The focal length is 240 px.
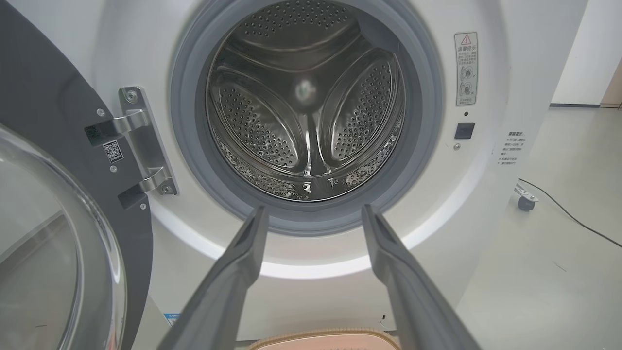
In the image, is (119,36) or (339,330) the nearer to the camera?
(119,36)

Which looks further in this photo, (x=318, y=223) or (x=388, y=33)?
(x=318, y=223)

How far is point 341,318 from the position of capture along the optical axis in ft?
1.57

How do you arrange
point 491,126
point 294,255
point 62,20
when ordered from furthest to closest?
point 294,255 → point 491,126 → point 62,20

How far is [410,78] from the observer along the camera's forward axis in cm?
27.0

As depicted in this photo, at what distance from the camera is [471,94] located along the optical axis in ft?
0.86

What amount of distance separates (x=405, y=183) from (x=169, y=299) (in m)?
0.43

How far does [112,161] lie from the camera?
0.748ft

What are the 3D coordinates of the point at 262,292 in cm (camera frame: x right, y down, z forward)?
(-8.6, 18.7, 42.2)

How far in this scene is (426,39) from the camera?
236mm

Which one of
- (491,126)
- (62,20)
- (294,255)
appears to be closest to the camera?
(62,20)

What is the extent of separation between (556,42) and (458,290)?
391 mm

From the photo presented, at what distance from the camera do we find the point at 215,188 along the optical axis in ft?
1.04

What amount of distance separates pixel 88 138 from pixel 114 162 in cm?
3.0

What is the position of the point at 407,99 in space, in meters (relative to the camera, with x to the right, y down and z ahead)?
(0.119, -0.107, 0.288)

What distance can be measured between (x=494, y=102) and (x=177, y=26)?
34.5 centimetres

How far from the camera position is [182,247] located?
345 millimetres

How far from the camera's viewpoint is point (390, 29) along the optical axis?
247mm

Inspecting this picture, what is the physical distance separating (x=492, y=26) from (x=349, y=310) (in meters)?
0.48

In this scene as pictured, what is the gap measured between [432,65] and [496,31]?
0.220ft

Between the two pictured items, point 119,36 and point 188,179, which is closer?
point 119,36

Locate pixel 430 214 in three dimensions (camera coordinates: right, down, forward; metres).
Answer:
(0.171, 0.039, 0.337)

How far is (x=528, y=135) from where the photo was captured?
0.28 meters
